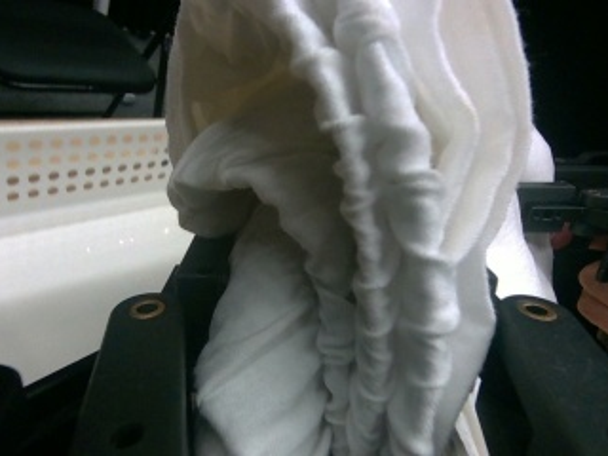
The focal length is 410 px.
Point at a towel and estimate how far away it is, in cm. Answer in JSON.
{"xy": [350, 128], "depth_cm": 5.7}
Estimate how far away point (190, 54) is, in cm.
7.7
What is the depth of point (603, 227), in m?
0.184
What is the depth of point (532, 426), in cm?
5.4
